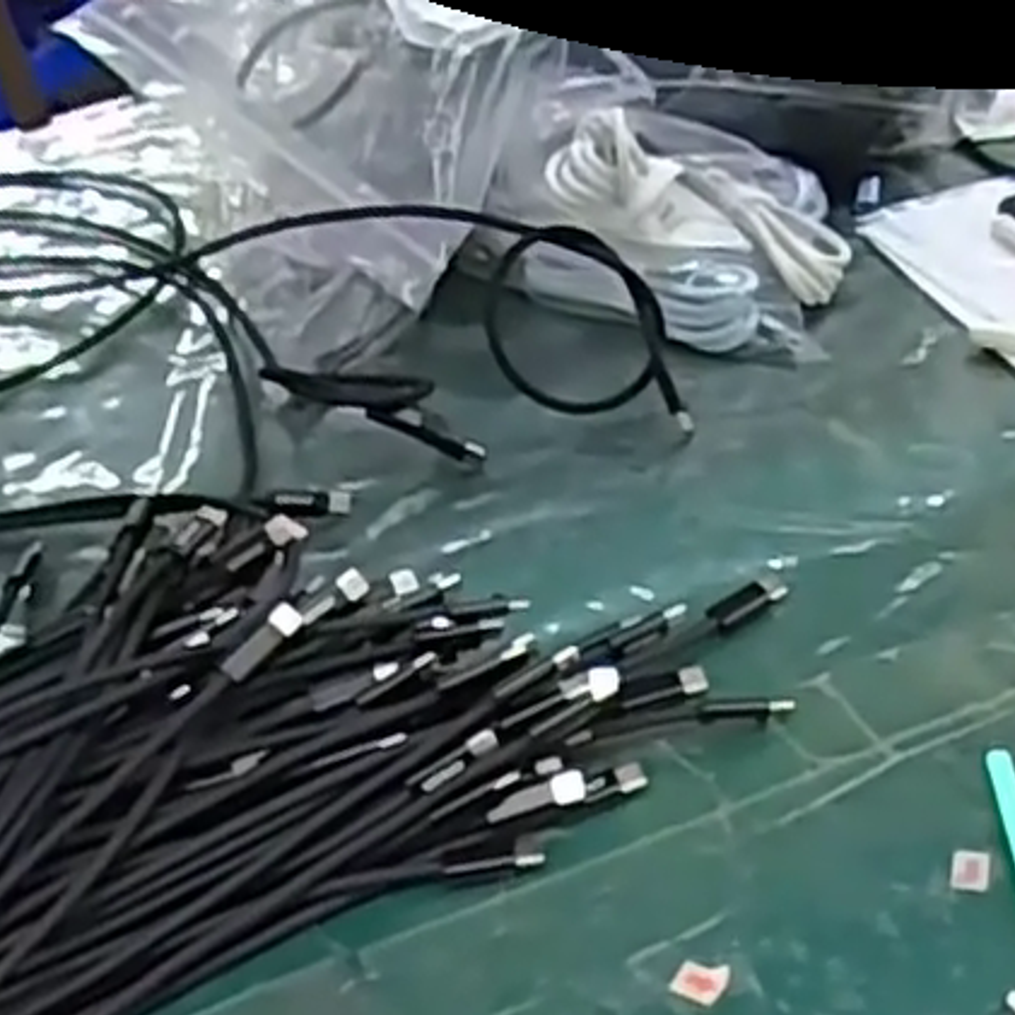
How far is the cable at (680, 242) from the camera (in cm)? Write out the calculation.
Edge pixels: (553, 149), (826, 305)
True size ≈ 12.1 cm
Apparent size = √((826 - 553)² + (305 - 149)²) = 314 px
Focal length ≈ 1510 px
Depth = focal length × true size / apparent size = 1510 × 12.1 / 314 = 58.2 cm
